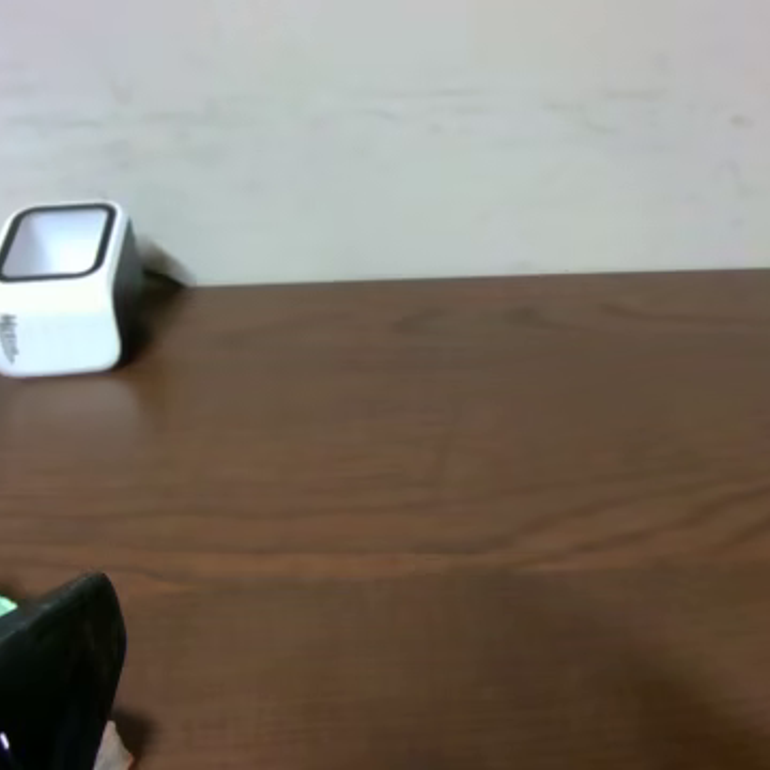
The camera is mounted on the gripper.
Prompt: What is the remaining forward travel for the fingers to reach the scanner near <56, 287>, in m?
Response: The scanner near <56, 287> is 0.353 m ahead.

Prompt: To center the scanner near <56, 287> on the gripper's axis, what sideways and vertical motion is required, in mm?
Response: Move the gripper 264 mm left and 57 mm down.

